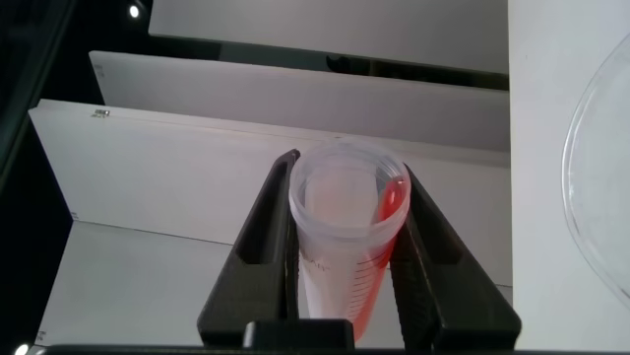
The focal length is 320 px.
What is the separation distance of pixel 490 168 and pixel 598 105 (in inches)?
23.76

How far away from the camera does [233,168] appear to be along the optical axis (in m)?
0.90

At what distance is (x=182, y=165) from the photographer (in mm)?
923

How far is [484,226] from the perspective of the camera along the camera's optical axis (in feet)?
2.82

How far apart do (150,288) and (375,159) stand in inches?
45.78

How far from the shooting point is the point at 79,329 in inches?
40.94

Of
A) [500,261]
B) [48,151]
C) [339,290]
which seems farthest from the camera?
[48,151]

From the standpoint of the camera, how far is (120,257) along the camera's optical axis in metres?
1.09

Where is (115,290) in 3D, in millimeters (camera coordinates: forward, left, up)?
(1063, 651, -383)

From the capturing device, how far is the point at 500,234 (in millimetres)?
864

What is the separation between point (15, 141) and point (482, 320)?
281.6 cm

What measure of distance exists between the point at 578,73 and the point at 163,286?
115.1 cm

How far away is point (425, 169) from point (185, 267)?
81.9 cm

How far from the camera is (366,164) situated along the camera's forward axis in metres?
0.10

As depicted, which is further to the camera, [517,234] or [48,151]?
[48,151]

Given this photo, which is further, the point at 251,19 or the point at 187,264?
the point at 251,19

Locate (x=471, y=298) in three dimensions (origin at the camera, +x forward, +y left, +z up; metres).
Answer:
(0.070, -0.036, -0.027)

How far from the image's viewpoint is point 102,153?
0.95 meters

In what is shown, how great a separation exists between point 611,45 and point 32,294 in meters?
3.00

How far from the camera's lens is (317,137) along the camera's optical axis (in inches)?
33.08

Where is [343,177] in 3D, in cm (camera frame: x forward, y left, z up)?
(10.5, -1.1, -0.1)

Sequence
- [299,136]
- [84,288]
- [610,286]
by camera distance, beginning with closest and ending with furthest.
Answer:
[610,286] → [299,136] → [84,288]
